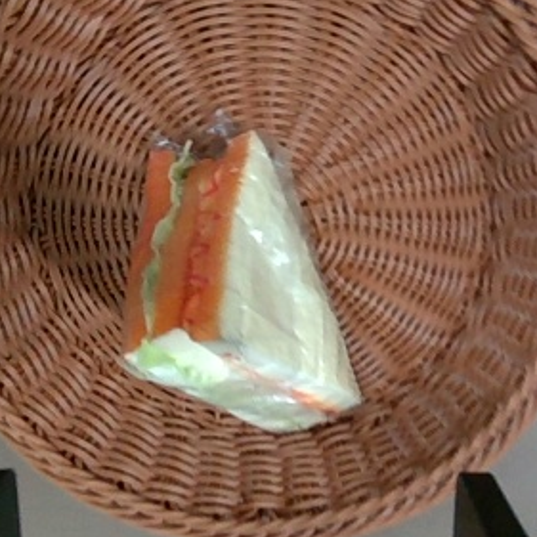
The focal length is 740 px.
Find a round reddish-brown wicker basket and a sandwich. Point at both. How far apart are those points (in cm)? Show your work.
Round reddish-brown wicker basket: pixel (446, 46), depth ≈ 33.2 cm
Sandwich: pixel (230, 287), depth ≈ 24.9 cm
Difference in the image plane ≈ 13.7 cm
Depth difference = 33.2 - 24.9 = 8.3 cm
Straight-line distance = √(difference in the image plane² + depth difference²) = √(13.7² + 8.3²) = 16.0 cm
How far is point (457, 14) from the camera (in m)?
0.313
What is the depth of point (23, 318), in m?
0.339
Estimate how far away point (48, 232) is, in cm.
34.7
